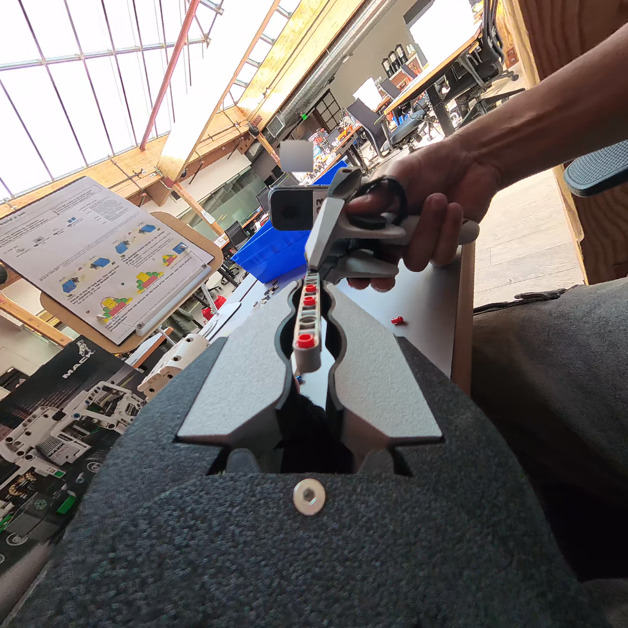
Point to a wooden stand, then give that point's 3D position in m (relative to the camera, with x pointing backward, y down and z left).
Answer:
(190, 237), at (-0.671, -0.195, 0.315)

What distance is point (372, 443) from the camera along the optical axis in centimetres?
6.6

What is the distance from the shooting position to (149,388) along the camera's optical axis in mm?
279

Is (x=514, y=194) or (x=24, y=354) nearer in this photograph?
(x=514, y=194)

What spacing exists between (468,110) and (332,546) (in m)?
3.957

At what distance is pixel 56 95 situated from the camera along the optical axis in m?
4.562

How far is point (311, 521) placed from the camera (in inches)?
1.84

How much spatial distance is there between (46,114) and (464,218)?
7.346 metres

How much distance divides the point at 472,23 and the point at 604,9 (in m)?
3.532

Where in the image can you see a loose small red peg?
[397, 320]

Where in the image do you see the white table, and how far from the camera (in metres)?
(425, 299), 0.234 metres

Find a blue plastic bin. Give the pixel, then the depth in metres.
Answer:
(271, 251), 0.582 metres

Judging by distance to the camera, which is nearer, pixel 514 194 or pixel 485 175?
pixel 485 175

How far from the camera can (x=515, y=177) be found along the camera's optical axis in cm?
23.3

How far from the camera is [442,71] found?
6.813 ft

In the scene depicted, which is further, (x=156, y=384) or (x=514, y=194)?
(x=514, y=194)

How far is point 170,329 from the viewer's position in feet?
5.950

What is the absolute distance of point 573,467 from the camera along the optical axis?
10.56 inches

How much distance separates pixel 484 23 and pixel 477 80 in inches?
14.22

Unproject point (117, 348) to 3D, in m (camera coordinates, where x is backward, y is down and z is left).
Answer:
(-0.535, 0.069, 0.399)

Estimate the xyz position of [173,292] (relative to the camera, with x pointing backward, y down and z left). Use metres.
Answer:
(-0.590, -0.048, 0.315)
